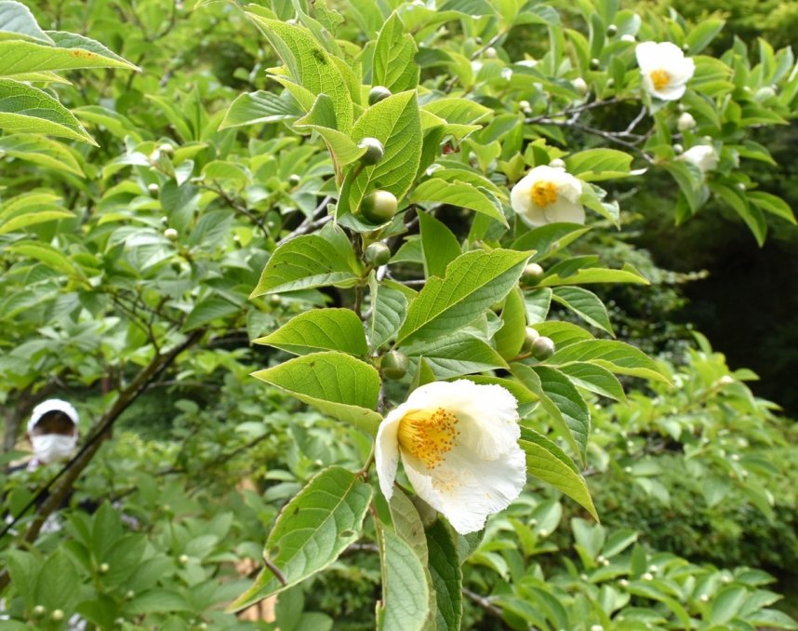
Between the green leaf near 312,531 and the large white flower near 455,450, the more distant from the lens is the large white flower.
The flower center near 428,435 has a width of 2.4 cm.
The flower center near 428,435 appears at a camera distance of 39.1 cm.
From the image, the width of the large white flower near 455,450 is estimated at 6.1 cm.
